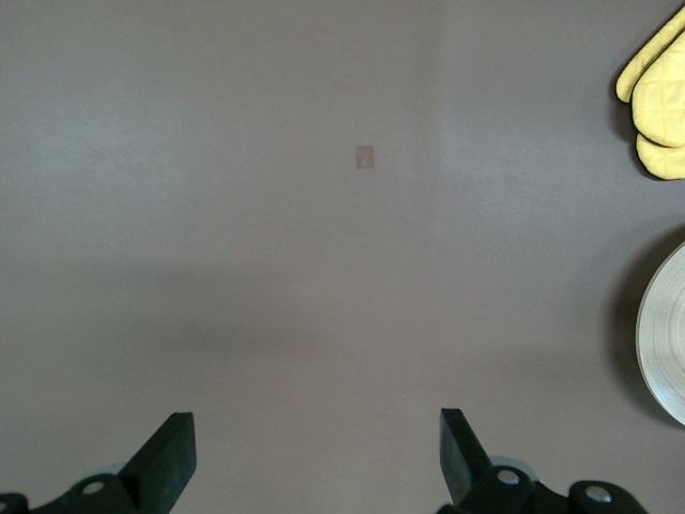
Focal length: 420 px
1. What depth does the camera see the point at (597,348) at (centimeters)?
56.5 cm
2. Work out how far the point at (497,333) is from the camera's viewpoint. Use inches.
22.3 in
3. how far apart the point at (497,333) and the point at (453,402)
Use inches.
4.5 in
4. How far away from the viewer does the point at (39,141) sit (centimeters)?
54.6 cm
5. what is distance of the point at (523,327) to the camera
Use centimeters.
56.4 cm
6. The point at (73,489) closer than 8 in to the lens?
Yes
